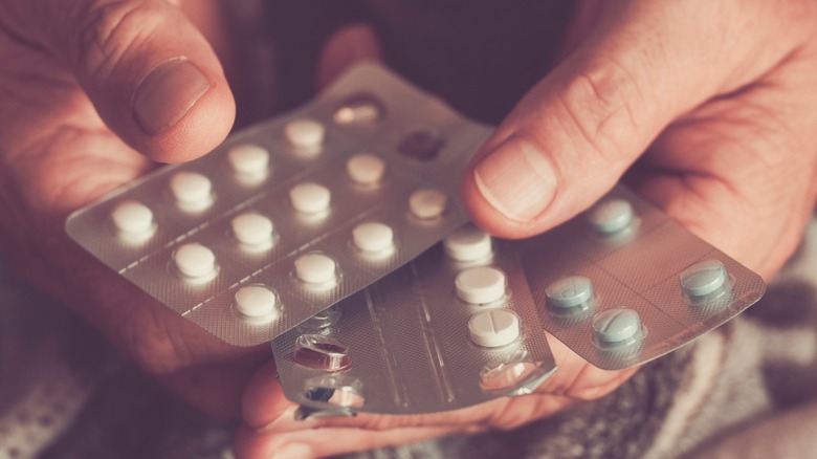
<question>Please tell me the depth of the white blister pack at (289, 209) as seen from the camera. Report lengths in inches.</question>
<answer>Approx. 13.1 in.</answer>
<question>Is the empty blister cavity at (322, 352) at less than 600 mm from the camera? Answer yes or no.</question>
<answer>Yes.</answer>
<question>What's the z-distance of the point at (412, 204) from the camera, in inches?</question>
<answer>Approx. 12.9 in.</answer>
